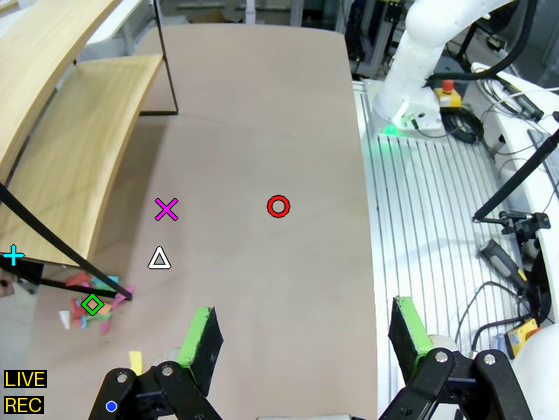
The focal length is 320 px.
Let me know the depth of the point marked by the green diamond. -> About 44.3 cm
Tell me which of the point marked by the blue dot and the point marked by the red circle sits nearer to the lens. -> The point marked by the blue dot
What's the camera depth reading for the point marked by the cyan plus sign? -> About 31.5 cm
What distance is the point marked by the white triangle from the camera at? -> About 49.8 cm
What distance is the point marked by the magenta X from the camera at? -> About 53.9 cm
